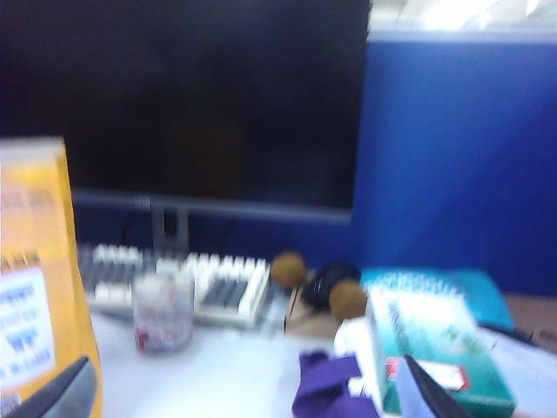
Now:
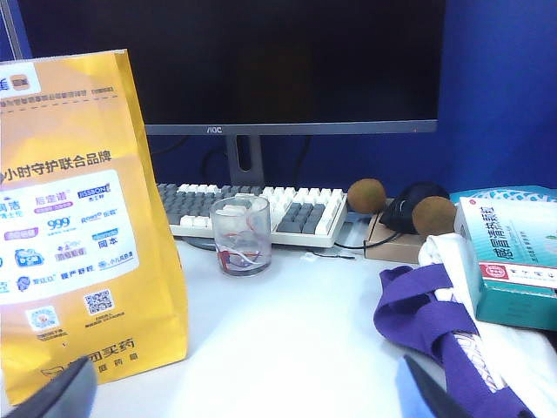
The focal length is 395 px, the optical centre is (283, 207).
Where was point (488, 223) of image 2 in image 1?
[394, 316]
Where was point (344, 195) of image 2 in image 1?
[267, 269]
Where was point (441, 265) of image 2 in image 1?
[353, 357]
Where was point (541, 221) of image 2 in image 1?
[436, 316]
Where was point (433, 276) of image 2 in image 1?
[346, 367]
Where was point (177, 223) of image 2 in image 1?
[92, 294]
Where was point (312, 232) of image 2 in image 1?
[235, 309]
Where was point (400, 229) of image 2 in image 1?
[318, 307]
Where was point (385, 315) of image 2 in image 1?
[302, 404]
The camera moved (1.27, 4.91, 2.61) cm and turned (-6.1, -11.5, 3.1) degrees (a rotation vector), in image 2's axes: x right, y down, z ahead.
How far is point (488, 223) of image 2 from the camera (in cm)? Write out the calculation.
Same point in image 1: (394, 316)
Lens distortion: small
Without the rotation = (394, 316) rotated by (6.1, 11.5, -3.1) degrees = (487, 270)
Shift in y = 270 - 223 = 47 px
Pixels from centre = 270 - 207 = 63 px
Depth = (focal length * move down - pixels from centre * move ahead) / shift = (395 * 4.91 - 63 * 2.61) / 47 = (1939.45 - 164.43) / 47 = 1775.02 / 47 = 37.8 cm
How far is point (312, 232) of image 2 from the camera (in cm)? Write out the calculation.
Same point in image 1: (235, 309)
Lens distortion: small
Without the rotation = (235, 309) rotated by (6.1, 11.5, -3.1) degrees = (319, 265)
Shift in y = 265 - 232 = 33 px
Pixels from centre = 265 - 207 = 58 px
Depth = (focal length * move down - pixels from centre * move ahead) / shift = (395 * 4.91 - 58 * 2.61) / 33 = (1939.45 - 151.38) / 33 = 1788.07 / 33 = 54.2 cm
